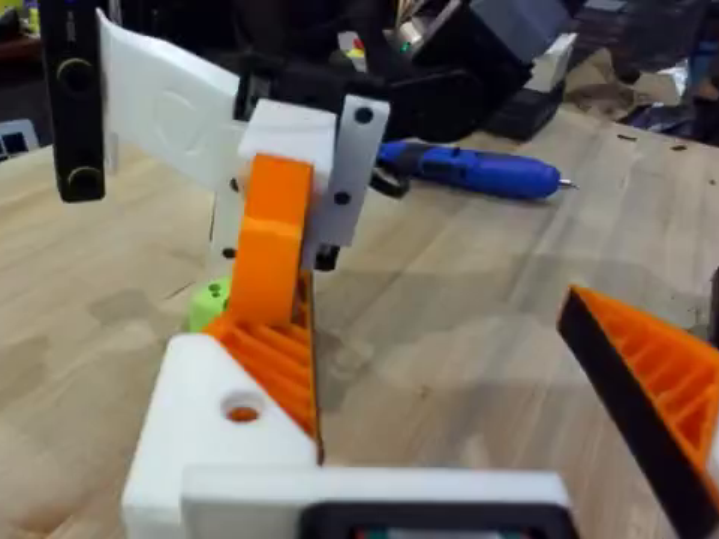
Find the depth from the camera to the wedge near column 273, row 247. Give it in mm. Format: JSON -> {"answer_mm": 154}
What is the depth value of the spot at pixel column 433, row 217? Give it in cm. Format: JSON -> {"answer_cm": 58.9}
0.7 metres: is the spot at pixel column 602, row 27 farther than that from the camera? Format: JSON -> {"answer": true}
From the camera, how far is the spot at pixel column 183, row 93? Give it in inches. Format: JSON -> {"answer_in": 10.1}
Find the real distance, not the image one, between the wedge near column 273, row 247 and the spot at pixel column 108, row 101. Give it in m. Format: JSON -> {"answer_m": 0.183}
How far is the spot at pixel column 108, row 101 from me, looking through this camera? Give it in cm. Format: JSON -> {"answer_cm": 27.7}
